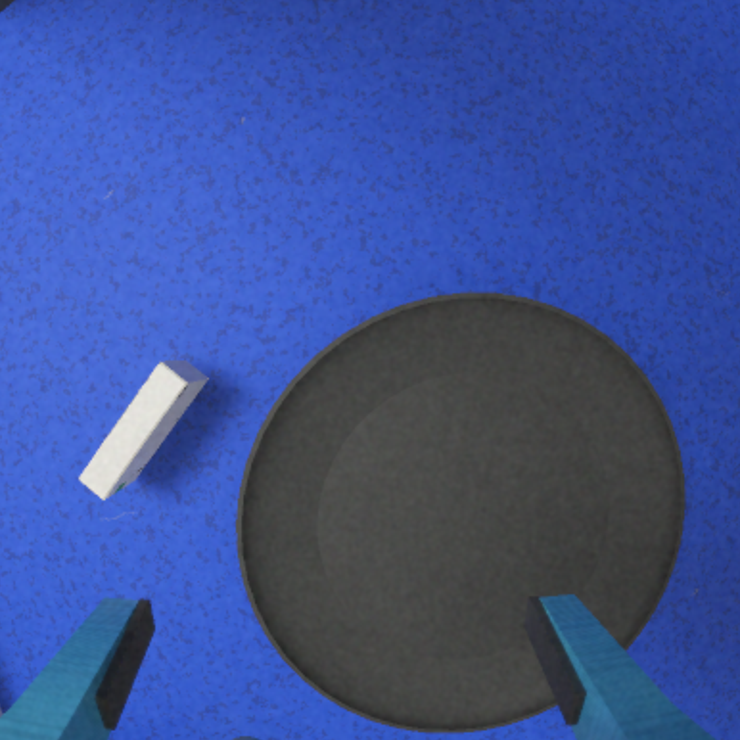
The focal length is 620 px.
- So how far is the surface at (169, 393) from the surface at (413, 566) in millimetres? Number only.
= 137
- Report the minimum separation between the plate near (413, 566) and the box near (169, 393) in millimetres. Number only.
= 32
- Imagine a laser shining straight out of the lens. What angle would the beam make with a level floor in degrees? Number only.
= 86
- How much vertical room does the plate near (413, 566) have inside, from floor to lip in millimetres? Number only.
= 16
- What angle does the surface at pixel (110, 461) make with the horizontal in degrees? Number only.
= 0
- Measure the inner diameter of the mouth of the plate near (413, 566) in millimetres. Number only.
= 208
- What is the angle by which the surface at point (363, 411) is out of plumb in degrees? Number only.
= 80
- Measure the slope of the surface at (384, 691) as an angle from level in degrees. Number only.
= 22
